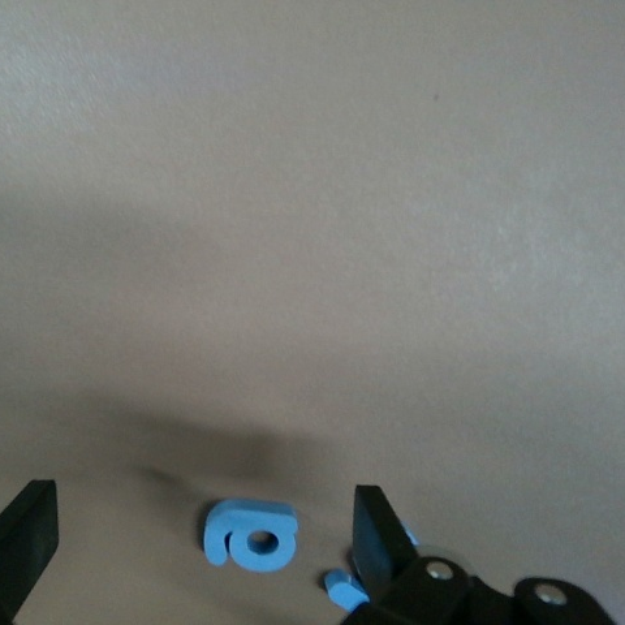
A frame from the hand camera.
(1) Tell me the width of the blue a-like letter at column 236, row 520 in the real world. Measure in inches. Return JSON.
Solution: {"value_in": 1.3}
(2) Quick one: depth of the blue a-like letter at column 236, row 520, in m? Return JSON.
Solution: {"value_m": 0.179}
